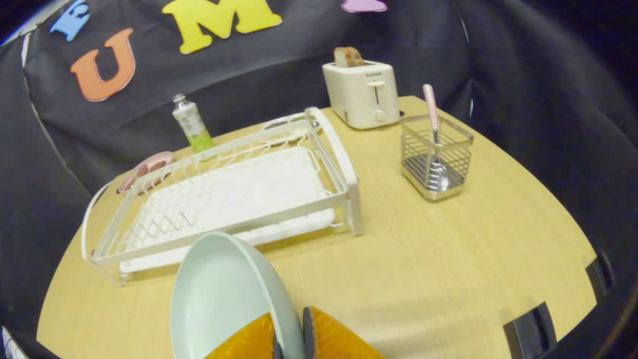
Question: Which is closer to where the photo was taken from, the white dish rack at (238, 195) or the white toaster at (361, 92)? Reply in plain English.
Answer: The white dish rack, by the look of it.

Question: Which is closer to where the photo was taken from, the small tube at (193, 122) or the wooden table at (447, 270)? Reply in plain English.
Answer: The wooden table, by the look of it.

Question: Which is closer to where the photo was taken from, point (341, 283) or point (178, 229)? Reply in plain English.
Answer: Point (341, 283), by the look of it.

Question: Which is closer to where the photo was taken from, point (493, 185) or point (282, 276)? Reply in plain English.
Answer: Point (282, 276), by the look of it.

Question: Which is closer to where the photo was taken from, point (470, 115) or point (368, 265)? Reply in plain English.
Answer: Point (368, 265), by the look of it.

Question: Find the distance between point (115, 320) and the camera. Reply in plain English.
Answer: About 19.8 centimeters from the camera.

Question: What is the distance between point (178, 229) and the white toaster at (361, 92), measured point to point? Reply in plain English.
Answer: Approximately 46.7 centimeters.

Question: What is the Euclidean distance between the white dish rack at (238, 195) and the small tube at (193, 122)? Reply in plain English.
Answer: ~27.9 centimeters

